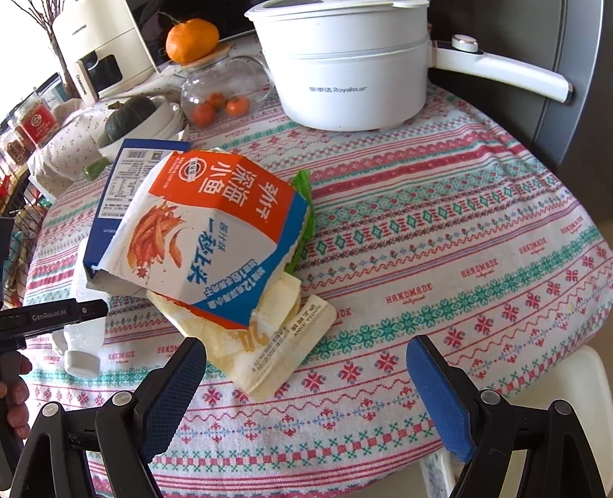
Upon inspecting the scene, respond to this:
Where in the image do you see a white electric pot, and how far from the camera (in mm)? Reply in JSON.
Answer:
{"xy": [353, 64], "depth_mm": 252}

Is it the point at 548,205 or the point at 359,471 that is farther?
the point at 548,205

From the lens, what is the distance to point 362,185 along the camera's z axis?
0.985ft

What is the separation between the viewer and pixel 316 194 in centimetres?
30.4

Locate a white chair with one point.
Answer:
(575, 383)

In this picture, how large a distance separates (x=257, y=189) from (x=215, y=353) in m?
0.133

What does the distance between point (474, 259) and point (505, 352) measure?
3.51 inches

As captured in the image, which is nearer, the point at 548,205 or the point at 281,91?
the point at 548,205

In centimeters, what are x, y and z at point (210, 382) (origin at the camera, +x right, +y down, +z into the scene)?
(-8.3, 10.4, 21.6)

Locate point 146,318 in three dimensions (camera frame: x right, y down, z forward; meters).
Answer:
(-0.168, 0.062, 0.258)

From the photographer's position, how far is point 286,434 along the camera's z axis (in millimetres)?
187

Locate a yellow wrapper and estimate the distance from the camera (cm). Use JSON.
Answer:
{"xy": [276, 344], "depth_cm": 20.5}

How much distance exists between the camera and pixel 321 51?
0.245 m

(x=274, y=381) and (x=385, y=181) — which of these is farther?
(x=385, y=181)

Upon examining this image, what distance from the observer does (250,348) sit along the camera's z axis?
0.671 ft

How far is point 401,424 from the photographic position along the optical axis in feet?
0.574

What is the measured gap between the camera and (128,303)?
27.2cm

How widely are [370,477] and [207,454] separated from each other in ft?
0.422

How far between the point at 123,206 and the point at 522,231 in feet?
1.334

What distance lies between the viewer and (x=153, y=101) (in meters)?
0.401
